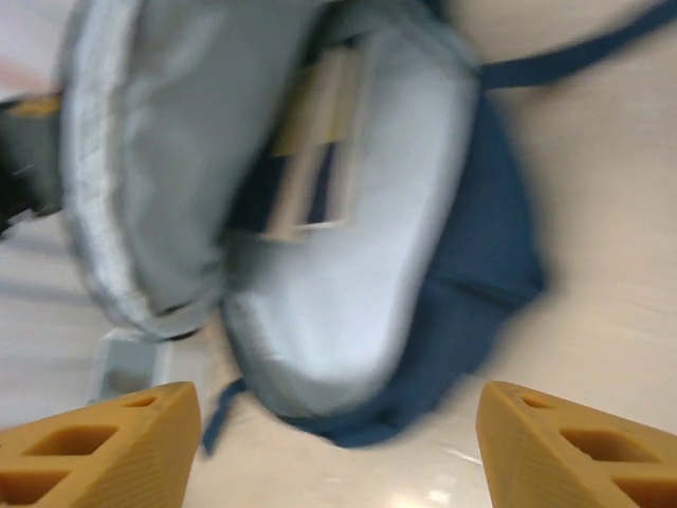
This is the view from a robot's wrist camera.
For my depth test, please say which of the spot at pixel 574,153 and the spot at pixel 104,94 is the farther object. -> The spot at pixel 574,153.
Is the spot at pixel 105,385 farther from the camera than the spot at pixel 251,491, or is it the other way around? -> The spot at pixel 105,385.
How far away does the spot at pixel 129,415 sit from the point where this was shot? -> 2.9 inches.
